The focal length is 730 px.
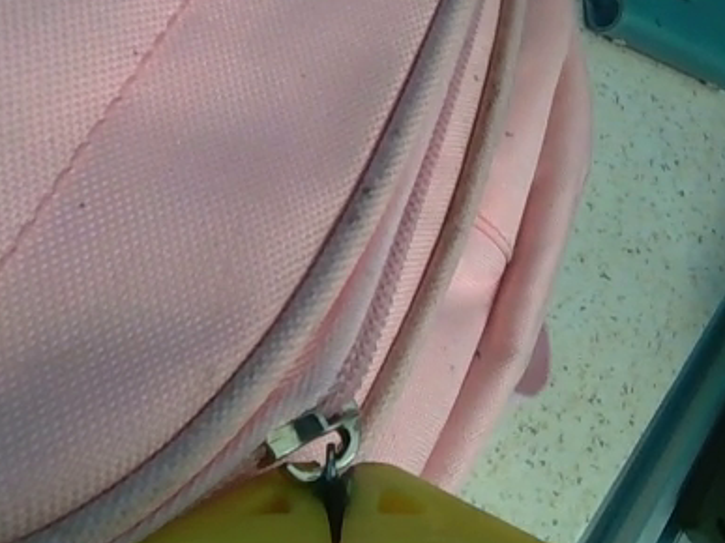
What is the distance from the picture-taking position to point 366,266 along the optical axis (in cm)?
9.4

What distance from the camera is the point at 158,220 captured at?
0.256 ft

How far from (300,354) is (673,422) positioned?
282mm

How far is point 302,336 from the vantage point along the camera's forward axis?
0.278 ft

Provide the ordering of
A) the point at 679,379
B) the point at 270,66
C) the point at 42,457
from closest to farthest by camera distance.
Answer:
the point at 42,457, the point at 270,66, the point at 679,379

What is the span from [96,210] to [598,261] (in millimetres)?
273

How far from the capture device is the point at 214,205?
0.082 m

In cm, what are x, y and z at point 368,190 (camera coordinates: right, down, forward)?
(0.1, -1.0, 9.3)

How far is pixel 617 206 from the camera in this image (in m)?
0.329

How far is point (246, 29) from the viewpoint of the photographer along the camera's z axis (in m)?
0.088

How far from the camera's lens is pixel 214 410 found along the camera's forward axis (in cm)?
7.8

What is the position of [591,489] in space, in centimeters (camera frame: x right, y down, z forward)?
(8.8, 8.4, 29.0)

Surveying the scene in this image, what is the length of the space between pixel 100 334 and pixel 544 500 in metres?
0.237

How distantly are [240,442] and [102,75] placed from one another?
0.043 metres

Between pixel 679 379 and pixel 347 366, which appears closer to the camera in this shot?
pixel 347 366

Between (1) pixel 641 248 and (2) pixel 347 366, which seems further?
(1) pixel 641 248

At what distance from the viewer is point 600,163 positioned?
0.328m

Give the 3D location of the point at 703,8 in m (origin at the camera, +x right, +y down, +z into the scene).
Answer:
(0.171, -0.132, 0.367)

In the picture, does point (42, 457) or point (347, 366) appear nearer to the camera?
point (42, 457)

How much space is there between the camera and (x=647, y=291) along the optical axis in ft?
1.082

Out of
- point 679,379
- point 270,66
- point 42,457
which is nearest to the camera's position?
point 42,457

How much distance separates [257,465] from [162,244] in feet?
0.091
